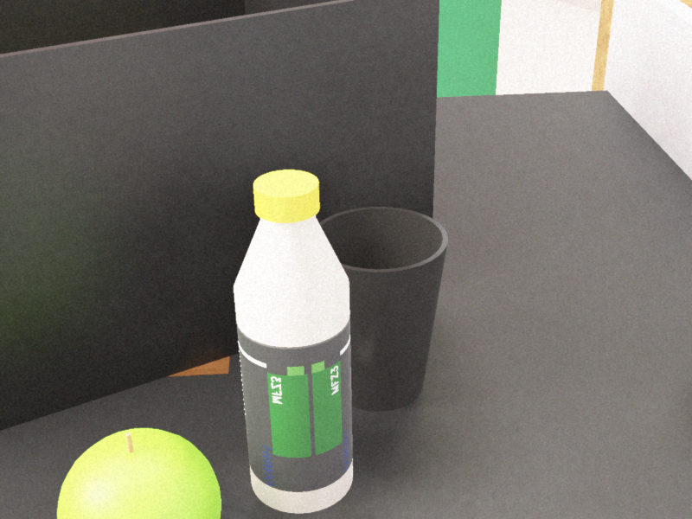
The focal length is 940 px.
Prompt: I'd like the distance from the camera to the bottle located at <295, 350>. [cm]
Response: 44.2 centimeters.

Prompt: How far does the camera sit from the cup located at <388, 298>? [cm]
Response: 51.5 centimeters.

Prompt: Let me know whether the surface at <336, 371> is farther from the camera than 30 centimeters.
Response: Yep.

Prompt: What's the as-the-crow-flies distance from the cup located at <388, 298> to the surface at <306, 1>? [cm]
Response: 31.3 centimeters.

